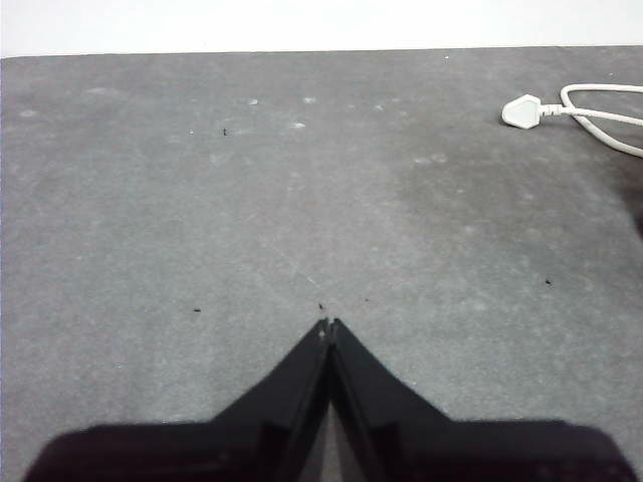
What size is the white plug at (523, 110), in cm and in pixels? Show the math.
Actual span ≈ 3.5 cm
Endpoints: (506, 105), (539, 116)
Span in the image = sqrt((539 - 506)^2 + (116 - 105)^2) = 35 px
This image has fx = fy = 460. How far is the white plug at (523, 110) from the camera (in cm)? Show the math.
Depth = focal length * actual span / span in the image = 460 * 3.5 / 35 = 46.0 cm
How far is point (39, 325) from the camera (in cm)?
25.2
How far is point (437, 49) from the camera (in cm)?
68.1
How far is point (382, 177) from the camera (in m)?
0.386
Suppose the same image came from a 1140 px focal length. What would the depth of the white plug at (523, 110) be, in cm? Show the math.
Depth = focal length * actual span / span in the image = 1140 * 3.5 / 35 = 114.0 cm
